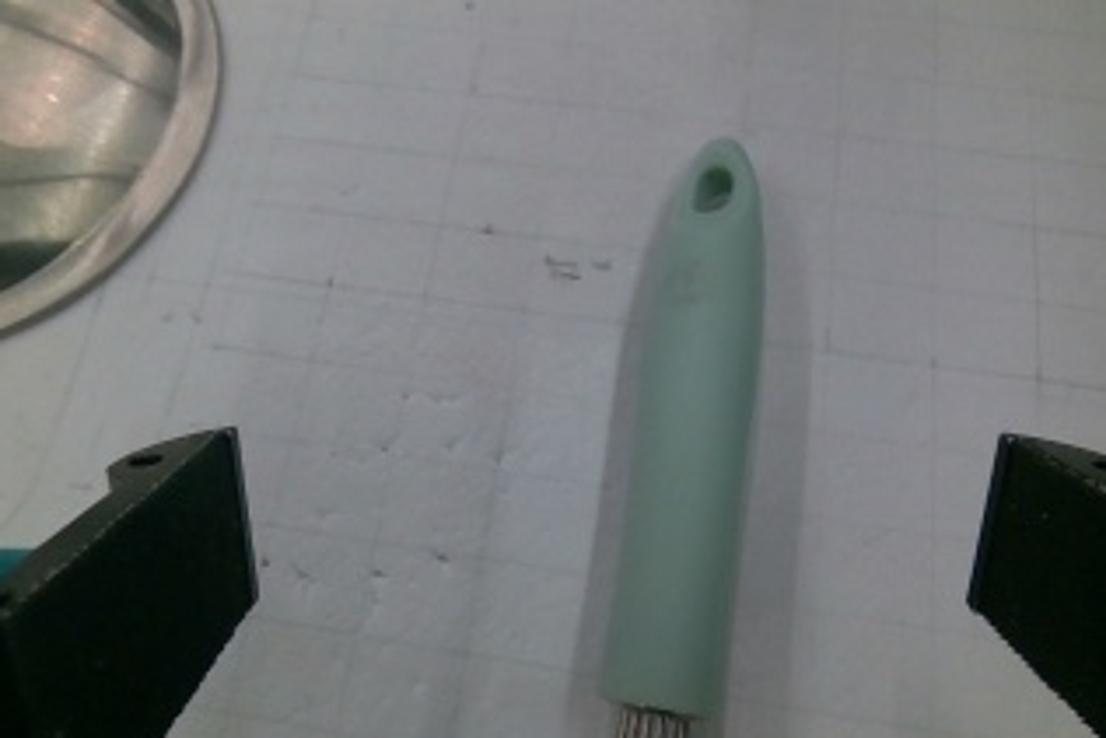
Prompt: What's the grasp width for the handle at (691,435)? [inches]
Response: 0.9 inches

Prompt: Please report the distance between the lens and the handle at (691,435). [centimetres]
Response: 14.9 centimetres

